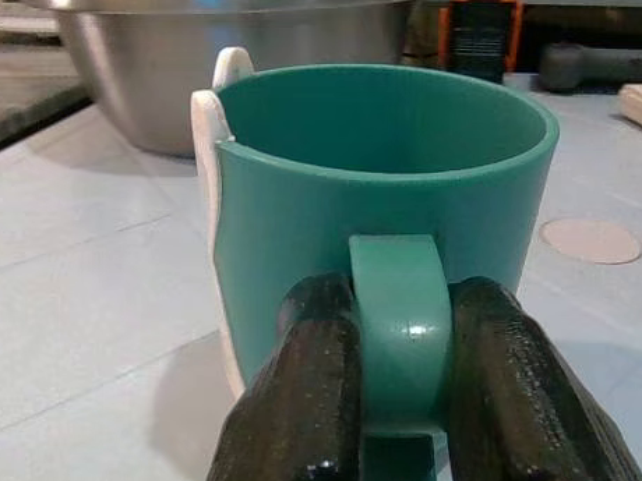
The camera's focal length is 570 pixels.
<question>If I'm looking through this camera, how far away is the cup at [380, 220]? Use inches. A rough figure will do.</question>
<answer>4 in.</answer>
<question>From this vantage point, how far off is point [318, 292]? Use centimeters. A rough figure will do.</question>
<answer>8 cm.</answer>
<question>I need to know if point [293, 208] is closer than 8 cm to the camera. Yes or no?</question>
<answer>No.</answer>
